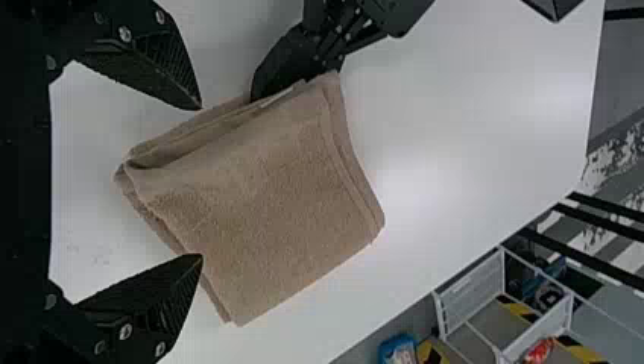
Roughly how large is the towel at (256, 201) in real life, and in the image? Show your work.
Physical size ≈ 18.6 cm
Edge pixels: (170, 245), (353, 153)
Size in pixels = √((353 − 170)² + (245 − 153)²) = 205 px
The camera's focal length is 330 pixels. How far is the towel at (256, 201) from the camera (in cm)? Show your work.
Distance from the camera = focal length × physical size / size in pixels = 330 × 18.6 / 205 = 29.9 cm
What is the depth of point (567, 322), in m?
1.775
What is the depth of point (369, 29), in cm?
25.7
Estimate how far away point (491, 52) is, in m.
0.415
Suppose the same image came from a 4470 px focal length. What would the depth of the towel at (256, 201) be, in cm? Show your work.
Distance from the camera = focal length × physical size / size in pixels = 4470 × 18.6 / 205 = 405.6 cm
